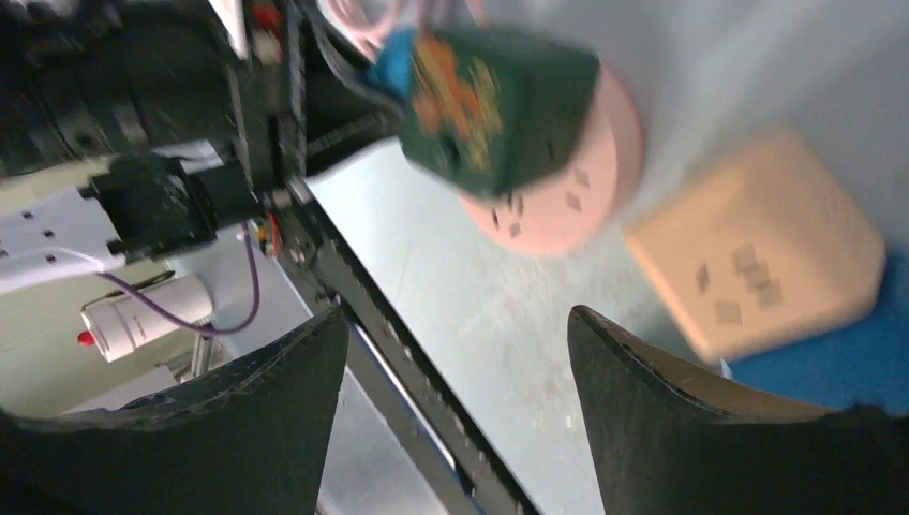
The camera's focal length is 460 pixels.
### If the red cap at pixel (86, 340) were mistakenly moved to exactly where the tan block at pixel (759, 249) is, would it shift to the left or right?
Right.

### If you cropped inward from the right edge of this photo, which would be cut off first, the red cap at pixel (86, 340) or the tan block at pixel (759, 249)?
The tan block.

